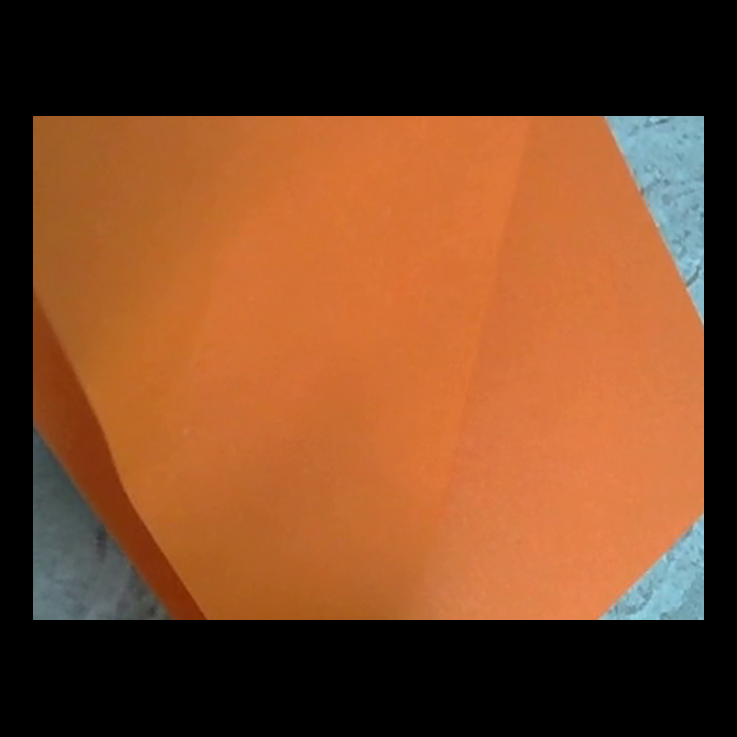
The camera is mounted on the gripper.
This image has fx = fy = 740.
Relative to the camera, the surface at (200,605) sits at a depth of 0.081 metres.
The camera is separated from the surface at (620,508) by 0.109 metres.
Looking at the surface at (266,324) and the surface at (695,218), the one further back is the surface at (695,218).
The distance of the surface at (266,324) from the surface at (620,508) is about 0.061 metres.
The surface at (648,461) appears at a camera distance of 0.112 metres.
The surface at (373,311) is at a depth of 0.093 metres.
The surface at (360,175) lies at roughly 0.094 metres from the camera.
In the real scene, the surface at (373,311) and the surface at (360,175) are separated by 0.017 metres, point to point.
